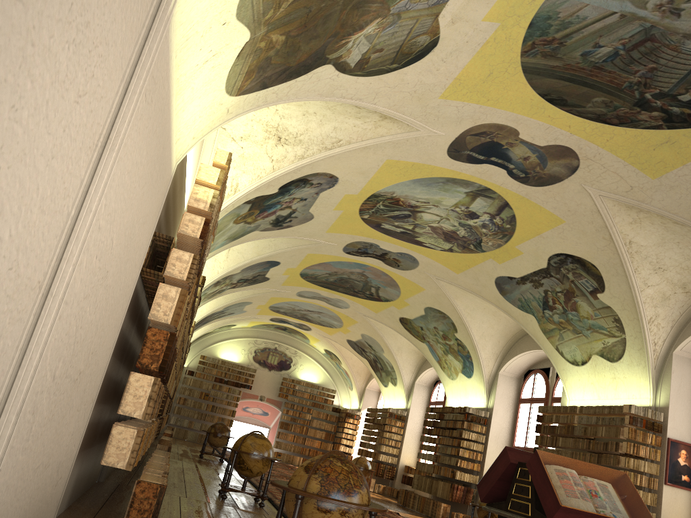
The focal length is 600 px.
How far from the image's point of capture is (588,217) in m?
12.5

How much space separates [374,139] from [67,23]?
886cm

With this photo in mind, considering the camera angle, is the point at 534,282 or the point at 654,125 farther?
the point at 534,282

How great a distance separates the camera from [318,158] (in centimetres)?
1155

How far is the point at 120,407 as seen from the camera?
684 centimetres

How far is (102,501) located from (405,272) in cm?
1287

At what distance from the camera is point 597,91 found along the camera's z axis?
30.2 feet

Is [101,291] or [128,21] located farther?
[101,291]

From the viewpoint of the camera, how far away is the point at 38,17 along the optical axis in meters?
2.31

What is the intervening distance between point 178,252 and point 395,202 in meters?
8.11

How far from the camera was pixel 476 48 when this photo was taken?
846 centimetres

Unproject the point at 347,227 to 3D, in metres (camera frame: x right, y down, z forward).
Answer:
(0.07, -1.21, 16.77)

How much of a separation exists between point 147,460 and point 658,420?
1288cm

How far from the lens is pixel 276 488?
1695cm

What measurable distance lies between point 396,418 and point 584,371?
13.2 meters

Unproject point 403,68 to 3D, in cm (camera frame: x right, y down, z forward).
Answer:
(85, -296, 874)

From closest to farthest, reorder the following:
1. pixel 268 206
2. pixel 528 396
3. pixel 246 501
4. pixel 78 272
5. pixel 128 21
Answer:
pixel 128 21, pixel 78 272, pixel 246 501, pixel 268 206, pixel 528 396

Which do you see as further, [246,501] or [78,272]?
[246,501]

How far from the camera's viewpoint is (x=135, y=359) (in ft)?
35.1

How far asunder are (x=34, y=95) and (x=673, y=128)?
961 cm

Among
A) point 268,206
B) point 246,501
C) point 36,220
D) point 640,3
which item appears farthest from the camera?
point 268,206

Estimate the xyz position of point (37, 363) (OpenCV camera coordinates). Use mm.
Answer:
(-1805, 545, 3505)

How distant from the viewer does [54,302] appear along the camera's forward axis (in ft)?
11.6
